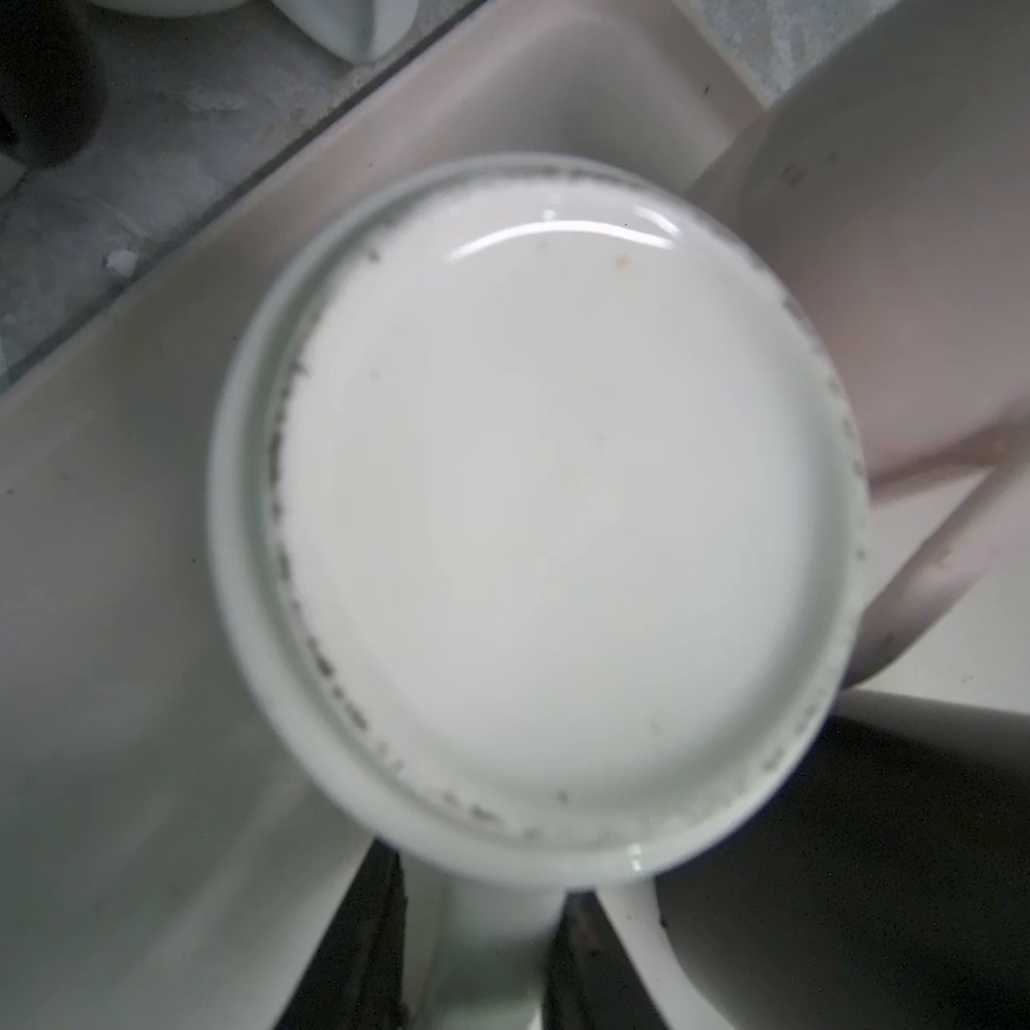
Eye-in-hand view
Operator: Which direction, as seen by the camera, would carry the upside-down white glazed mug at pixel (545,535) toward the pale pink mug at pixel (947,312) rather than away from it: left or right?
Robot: right
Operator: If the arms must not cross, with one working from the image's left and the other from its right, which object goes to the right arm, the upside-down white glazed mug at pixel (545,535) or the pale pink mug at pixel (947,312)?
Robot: the pale pink mug
